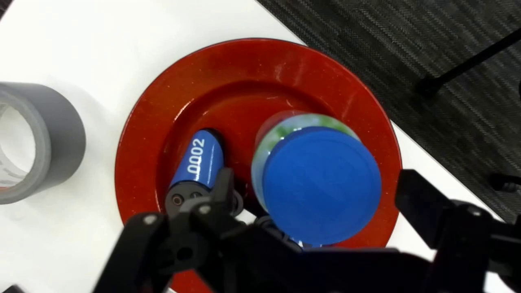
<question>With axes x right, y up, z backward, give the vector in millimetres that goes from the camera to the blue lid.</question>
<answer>29, -15, -144</answer>
